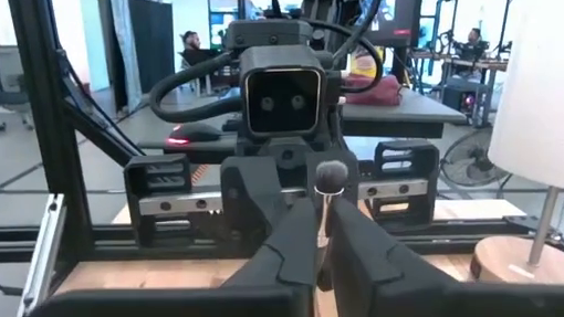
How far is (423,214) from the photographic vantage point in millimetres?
234

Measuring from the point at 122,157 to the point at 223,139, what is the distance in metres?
0.404

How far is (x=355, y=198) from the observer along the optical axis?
199 mm

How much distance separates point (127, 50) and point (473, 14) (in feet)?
14.190

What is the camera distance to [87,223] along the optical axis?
20.17 inches

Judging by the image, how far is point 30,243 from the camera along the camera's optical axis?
531 mm

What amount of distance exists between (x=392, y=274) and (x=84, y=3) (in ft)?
17.642

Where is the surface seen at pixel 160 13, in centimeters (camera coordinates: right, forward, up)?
(-158.6, 467.8, 190.1)

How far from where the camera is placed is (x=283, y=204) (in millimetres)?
175

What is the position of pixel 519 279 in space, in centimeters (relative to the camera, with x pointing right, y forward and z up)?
(29.3, 43.7, -15.0)

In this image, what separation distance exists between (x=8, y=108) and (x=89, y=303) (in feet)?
15.790

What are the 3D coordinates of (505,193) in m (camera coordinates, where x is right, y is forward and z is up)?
(1.667, 2.631, -0.263)

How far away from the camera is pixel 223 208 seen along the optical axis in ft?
0.655

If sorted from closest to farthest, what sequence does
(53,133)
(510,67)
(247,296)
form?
(247,296)
(510,67)
(53,133)

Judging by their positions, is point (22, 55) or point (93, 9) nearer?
point (22, 55)

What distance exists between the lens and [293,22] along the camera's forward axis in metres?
0.259

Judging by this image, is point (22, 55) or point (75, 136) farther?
point (75, 136)

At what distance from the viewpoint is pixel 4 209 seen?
2.406 meters

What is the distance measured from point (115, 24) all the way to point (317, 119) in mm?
5111

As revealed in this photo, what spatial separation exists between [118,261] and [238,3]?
4484 millimetres

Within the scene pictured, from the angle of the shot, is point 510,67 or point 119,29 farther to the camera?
point 119,29

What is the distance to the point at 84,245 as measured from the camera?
1.689ft

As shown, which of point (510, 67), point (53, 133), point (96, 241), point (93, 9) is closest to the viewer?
point (510, 67)
